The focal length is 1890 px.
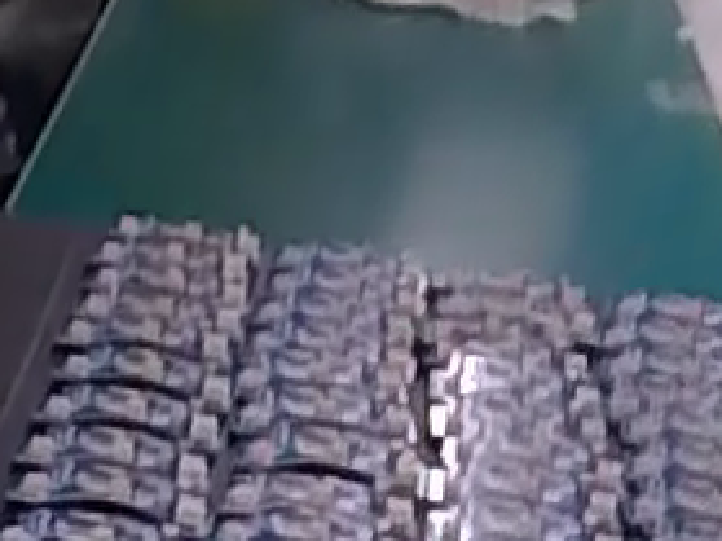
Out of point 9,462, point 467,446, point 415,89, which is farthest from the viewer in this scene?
point 415,89

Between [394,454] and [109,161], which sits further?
[109,161]

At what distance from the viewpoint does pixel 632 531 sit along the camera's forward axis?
0.630 meters

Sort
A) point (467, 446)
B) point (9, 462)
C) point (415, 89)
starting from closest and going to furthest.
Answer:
point (9, 462)
point (467, 446)
point (415, 89)

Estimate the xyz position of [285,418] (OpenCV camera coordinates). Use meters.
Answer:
(-0.027, 0.053, 0.673)

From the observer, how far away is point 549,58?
1186mm

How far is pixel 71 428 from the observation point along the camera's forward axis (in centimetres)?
63.7

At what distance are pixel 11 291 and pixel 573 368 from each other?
219 millimetres

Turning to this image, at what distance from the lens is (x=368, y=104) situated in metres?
1.239

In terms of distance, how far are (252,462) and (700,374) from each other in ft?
0.672

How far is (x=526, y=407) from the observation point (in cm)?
69.9

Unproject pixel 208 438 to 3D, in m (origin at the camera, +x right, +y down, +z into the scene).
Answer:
(-0.052, 0.058, 0.645)

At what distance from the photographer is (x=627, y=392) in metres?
0.727

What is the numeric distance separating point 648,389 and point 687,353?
39 millimetres

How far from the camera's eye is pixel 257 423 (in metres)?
0.671

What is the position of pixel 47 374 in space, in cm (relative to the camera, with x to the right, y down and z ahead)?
(-11.1, 3.7, 66.7)

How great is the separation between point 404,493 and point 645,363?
0.512 feet

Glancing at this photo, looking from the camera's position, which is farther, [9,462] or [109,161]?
[109,161]

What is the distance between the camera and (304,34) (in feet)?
3.963

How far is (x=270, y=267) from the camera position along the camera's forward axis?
0.770 metres

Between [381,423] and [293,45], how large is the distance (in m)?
0.570

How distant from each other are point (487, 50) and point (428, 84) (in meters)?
0.051
